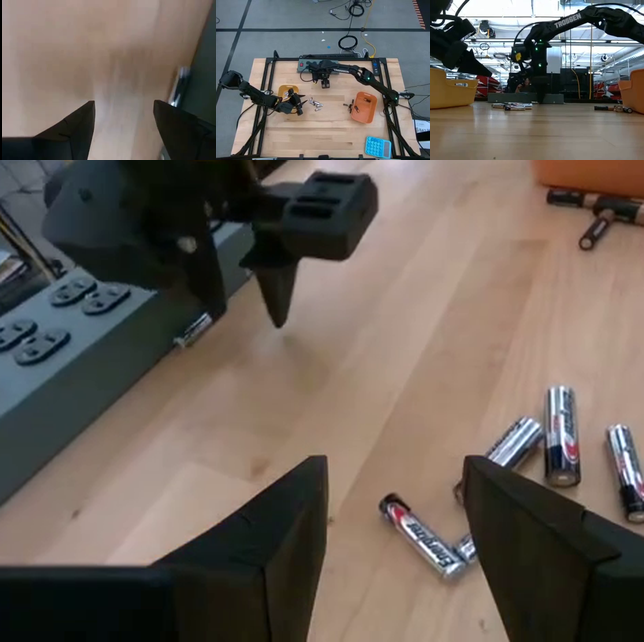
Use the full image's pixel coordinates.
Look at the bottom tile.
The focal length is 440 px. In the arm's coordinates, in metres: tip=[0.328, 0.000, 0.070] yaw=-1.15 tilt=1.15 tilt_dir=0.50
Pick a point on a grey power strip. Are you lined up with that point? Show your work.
Grey power strip: pixel (4, 356)
Where the gripper would land if lowered straight down: (428, 608)
Offset right in the picture ≈ -0.244 m
Offset up in the picture ≈ 0.150 m
Picture right, in the arm's axes = (cos(yaw), sin(yaw)) = (cos(-1.15), sin(-1.15)) = (0.408, -0.913)
Picture up, in the arm's axes = (-sin(yaw), cos(yaw)) = (0.913, 0.408)
Move = offset right * picture right + offset up * picture up = -0.244 * (0.408, -0.913) + 0.150 * (0.913, 0.408) = (0.037, 0.284) m
Target = tip + move = (0.328, 0.000) + (0.037, 0.284) = (0.365, 0.284) m
Distance to move = sqrt(0.037^2 + 0.284^2) = 0.286 m
Lined up (within 0.02 m)? 0.286 >= 0.02, so no
